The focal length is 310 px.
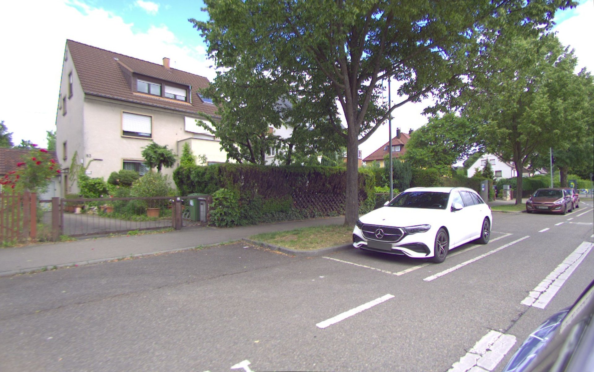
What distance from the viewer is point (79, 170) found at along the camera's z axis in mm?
17616

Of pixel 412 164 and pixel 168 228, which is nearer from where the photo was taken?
pixel 168 228

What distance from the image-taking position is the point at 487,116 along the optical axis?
2237cm

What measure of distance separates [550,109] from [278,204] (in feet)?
61.5

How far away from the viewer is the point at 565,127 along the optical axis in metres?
19.8

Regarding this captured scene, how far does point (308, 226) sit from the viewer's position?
32.0ft

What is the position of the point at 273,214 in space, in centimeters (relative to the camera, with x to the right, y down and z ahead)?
(-76, 116, 1171)

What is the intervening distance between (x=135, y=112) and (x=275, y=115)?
1446cm

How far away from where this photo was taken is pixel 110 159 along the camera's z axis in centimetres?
1879

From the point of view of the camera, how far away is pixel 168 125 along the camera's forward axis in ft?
70.2

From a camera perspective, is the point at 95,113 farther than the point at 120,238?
Yes

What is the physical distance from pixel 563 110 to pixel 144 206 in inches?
1058

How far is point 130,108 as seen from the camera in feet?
64.4

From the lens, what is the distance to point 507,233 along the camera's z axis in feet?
31.5

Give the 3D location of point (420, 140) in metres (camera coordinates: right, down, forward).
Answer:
(10.16, -3.19, 24.38)

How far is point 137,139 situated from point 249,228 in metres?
13.7

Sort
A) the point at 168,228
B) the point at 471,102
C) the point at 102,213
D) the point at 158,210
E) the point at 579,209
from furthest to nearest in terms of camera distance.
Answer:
the point at 579,209, the point at 102,213, the point at 158,210, the point at 471,102, the point at 168,228

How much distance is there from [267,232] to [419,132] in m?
18.1

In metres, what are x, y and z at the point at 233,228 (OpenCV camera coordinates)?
(-1.94, 1.44, 9.98)

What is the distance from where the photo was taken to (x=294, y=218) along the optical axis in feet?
40.9

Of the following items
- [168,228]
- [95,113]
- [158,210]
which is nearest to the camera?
[168,228]

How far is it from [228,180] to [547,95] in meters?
20.5

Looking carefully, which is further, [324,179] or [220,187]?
[324,179]
